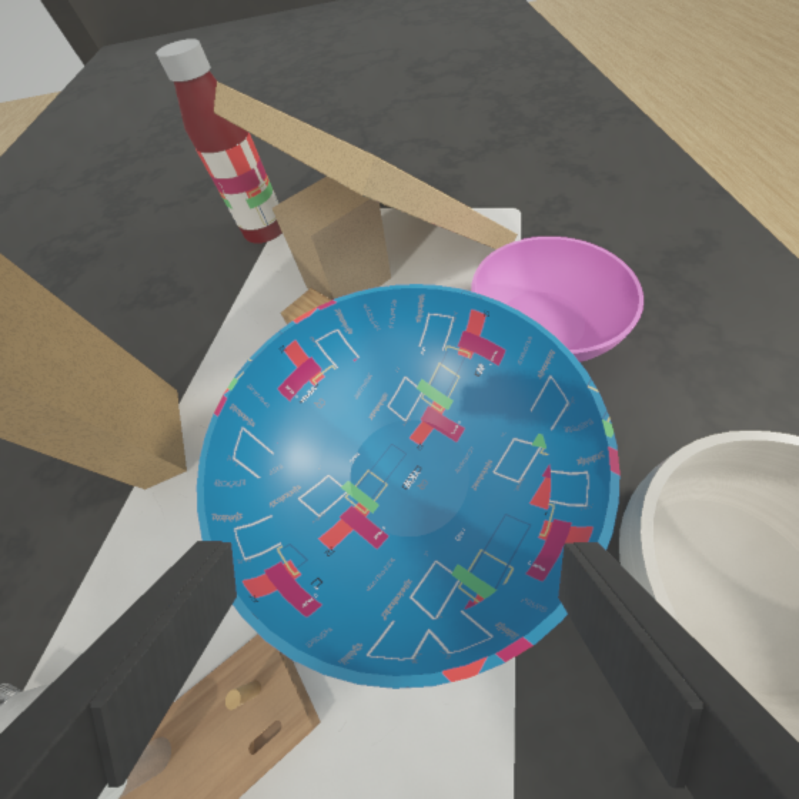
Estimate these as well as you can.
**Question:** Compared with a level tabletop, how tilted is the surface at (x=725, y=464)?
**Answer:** 75 degrees

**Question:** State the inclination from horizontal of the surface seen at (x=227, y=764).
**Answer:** 0 degrees

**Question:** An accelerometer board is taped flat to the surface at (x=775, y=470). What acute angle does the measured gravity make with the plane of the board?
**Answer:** 12 degrees

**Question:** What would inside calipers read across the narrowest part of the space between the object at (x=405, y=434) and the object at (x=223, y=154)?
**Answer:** 18.8 cm

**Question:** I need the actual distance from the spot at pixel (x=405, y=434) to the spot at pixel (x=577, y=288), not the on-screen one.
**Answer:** 16.9 cm

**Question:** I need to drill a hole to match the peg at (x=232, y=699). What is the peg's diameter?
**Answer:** 0.6 cm

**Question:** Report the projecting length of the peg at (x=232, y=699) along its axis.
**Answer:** 1.9 cm

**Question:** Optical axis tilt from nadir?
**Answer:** 30 degrees

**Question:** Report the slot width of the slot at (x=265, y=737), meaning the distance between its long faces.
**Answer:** 0.4 cm

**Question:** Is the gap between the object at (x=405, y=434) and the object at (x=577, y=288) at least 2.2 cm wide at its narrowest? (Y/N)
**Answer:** N

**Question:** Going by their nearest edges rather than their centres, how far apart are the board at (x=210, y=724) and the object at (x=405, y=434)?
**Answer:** 3.5 cm

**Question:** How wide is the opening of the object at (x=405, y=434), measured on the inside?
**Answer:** 17.3 cm

